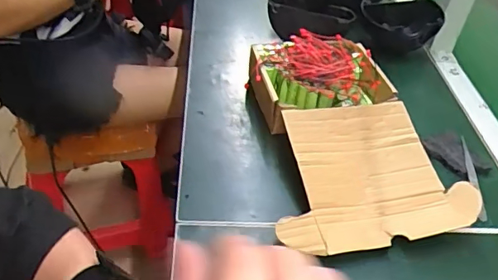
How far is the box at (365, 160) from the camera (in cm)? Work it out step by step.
Endpoints: (276, 222), (475, 221)
True size ≈ 24.6 cm
Size in the image = √((475 - 276)² + (222 - 221)²) = 199 px
Focal length ≈ 480 px
Distance = focal length · true size / size in the image = 480 · 24.6 / 199 = 59.3 cm
